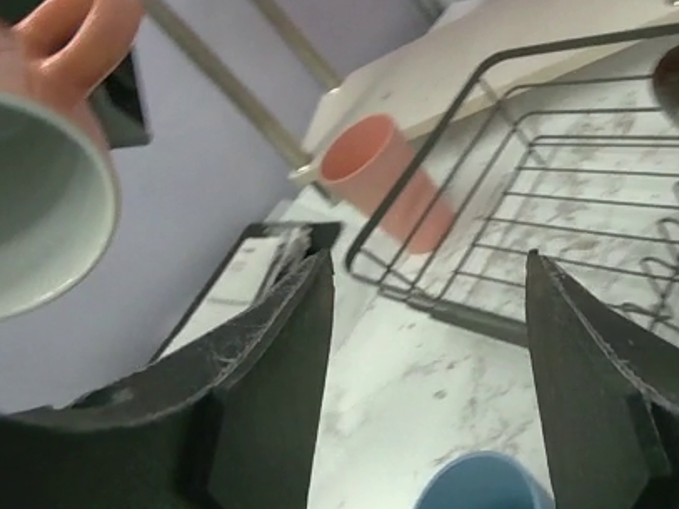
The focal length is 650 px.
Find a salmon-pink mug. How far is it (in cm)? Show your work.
Position in the image: (12, 182)
Edge pixels: (24, 20), (24, 311)
Size in the image = 311 - 20 = 291 px
Real size ≈ 8.3 cm
Distance = focal length · real size / size in the image = 650 · 8.3 / 291 = 18.5 cm
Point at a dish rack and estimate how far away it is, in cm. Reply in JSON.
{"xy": [576, 171], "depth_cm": 60.6}
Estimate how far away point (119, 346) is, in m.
0.815
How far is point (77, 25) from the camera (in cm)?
18.4
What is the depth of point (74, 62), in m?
0.165
